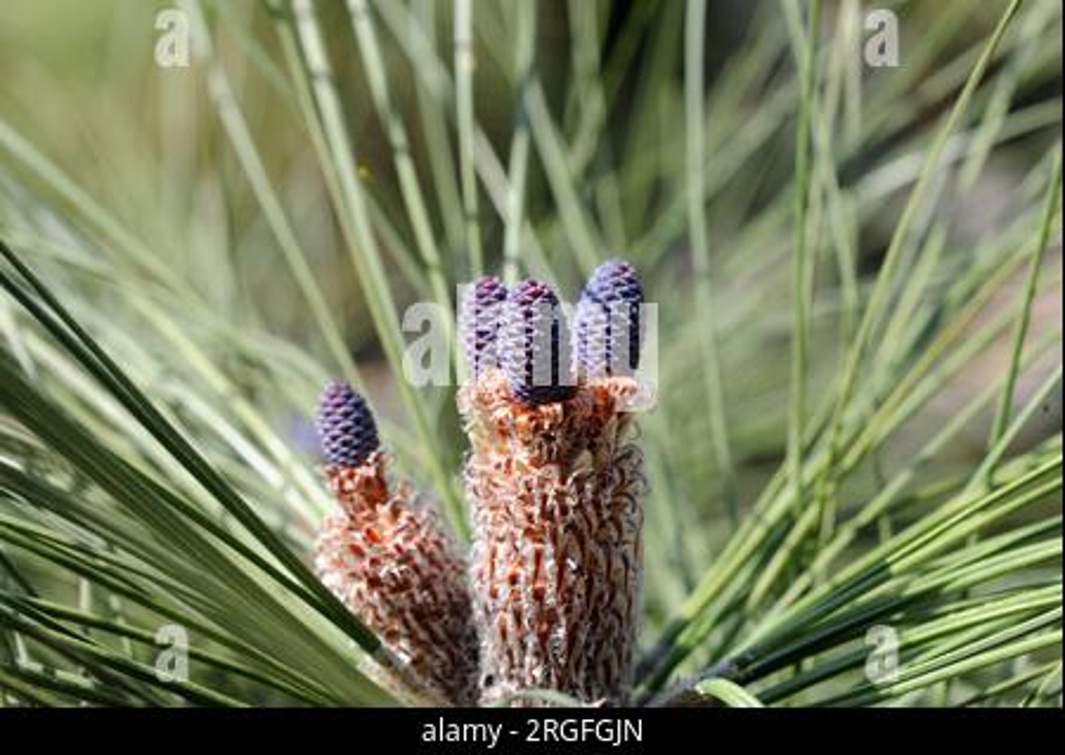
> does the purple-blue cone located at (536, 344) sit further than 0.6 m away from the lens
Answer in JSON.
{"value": false}
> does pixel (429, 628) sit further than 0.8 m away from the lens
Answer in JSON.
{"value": false}
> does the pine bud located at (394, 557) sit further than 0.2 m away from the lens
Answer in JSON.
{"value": true}
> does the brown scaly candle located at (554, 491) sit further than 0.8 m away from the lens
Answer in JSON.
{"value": false}
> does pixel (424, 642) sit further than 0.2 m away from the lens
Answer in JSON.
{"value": true}
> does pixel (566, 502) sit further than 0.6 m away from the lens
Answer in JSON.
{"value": false}
